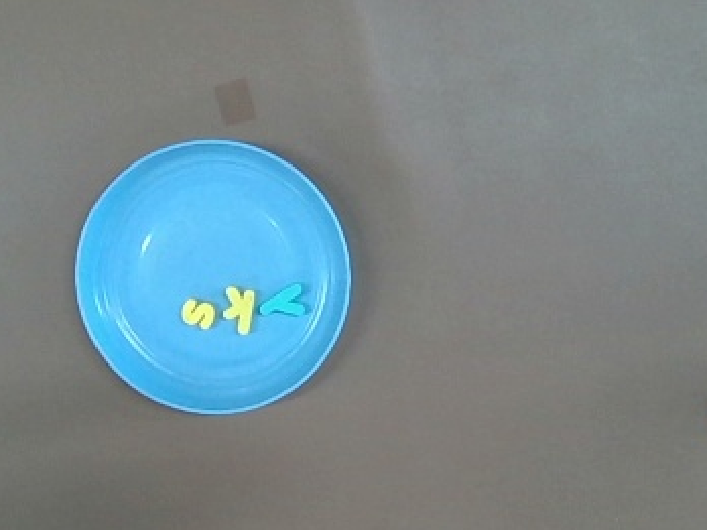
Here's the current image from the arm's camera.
Tell me the width of the blue plate at <212, 265> in the real world. Give it in cm.
Best guess: 19.8 centimetres.
What's the camera's distance to the blue plate at <212, 265>? Give it in cm.
The depth is 58.6 centimetres.
